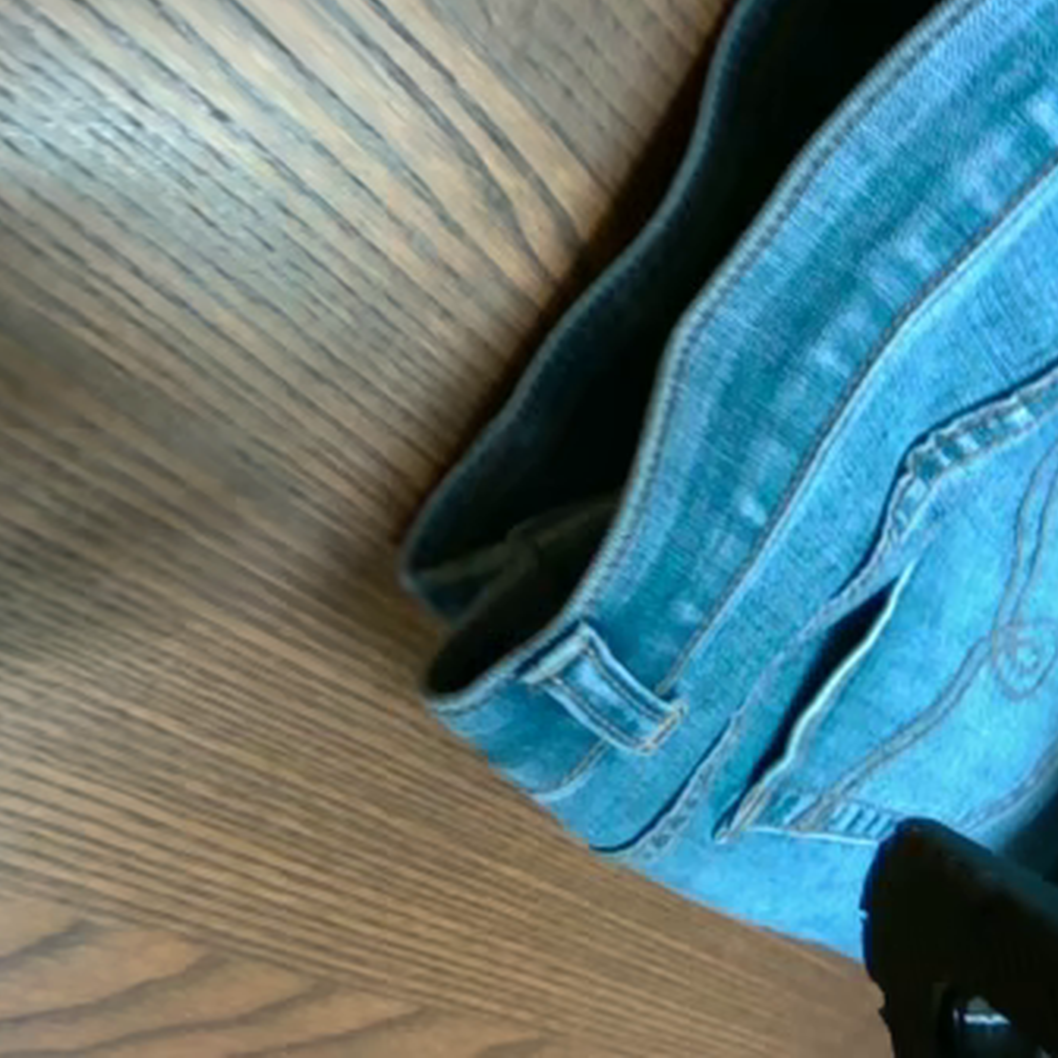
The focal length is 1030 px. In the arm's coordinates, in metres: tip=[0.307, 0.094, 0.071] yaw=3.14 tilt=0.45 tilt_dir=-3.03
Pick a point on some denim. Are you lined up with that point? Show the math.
Denim: pixel (993, 376)
Going straight down, the gripper lands at: (158, 514)
Error right in the picture ≈ 0.151 m
Error up in the picture ≈ 0.015 m
Picture right, in the arm's axes = (cos(yaw), sin(yaw)) = (cos(3.14), sin(3.14)) = (-1.000, 0.002)
Picture up, in the arm's axes = (-sin(yaw), cos(yaw)) = (-0.002, -1.000)
Move = error right × picture right + error up × picture up = 0.151 × (-1.000, 0.002) + 0.015 × (-0.002, -1.000) = (-0.151, -0.015) m
Target = tip + move = (0.307, 0.094) + (-0.151, -0.015) = (0.156, 0.079) m
Length of the move = √((-0.151)² + (-0.015)²) = 0.152 m
Lined up (within 0.02 m)? 0.152 ≥ 0.02, so no
